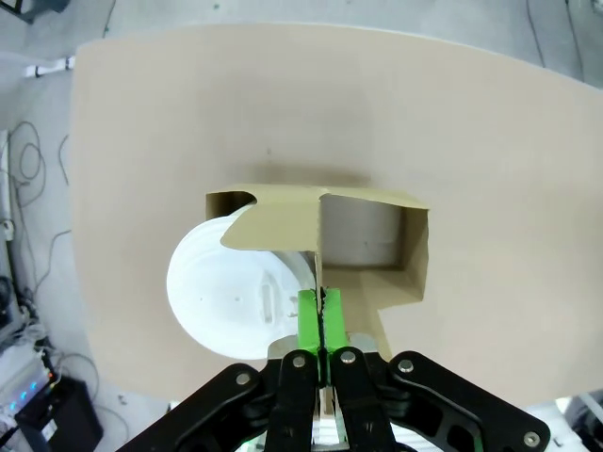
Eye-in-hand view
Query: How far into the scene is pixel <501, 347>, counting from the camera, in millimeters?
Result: About 476 millimeters.
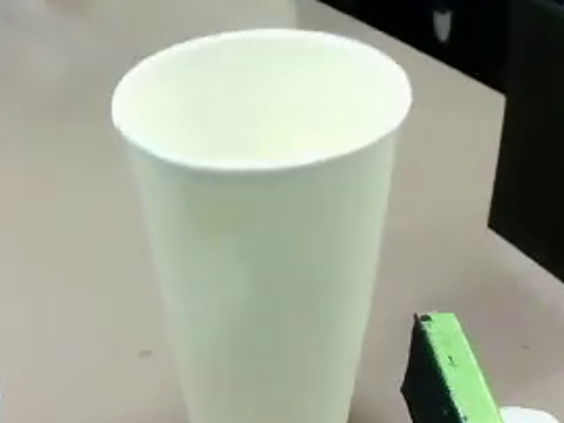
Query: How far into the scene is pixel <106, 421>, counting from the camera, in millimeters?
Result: About 318 millimeters.
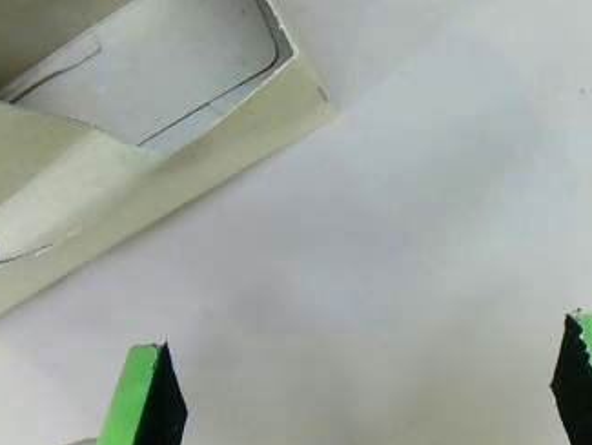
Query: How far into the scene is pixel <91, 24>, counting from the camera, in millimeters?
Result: About 257 millimeters.
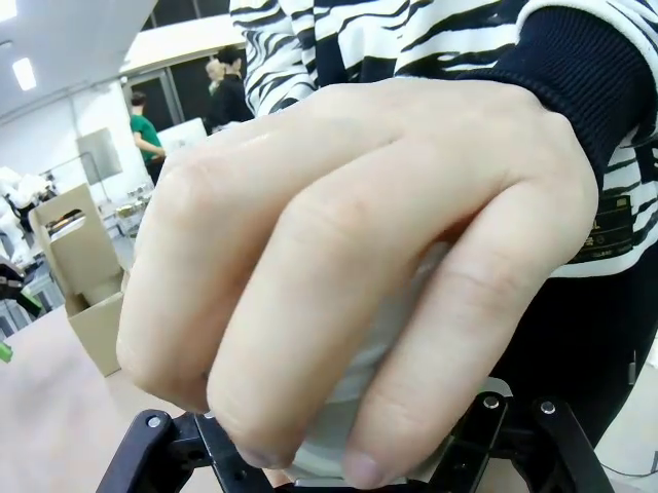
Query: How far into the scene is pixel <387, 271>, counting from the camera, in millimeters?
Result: About 65 millimeters.
